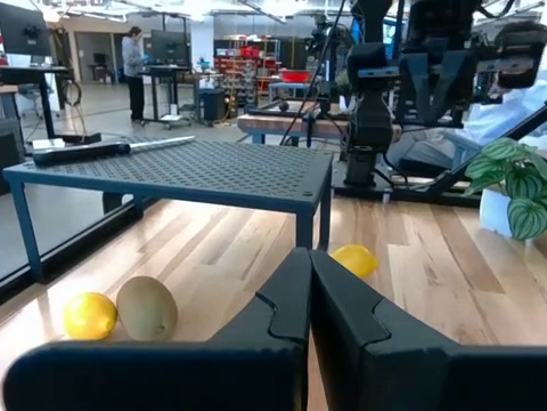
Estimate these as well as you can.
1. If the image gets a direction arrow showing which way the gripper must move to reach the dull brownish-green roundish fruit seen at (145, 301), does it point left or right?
left
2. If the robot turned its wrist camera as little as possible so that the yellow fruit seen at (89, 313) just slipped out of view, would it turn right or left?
right
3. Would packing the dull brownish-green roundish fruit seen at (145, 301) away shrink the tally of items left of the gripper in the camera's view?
yes
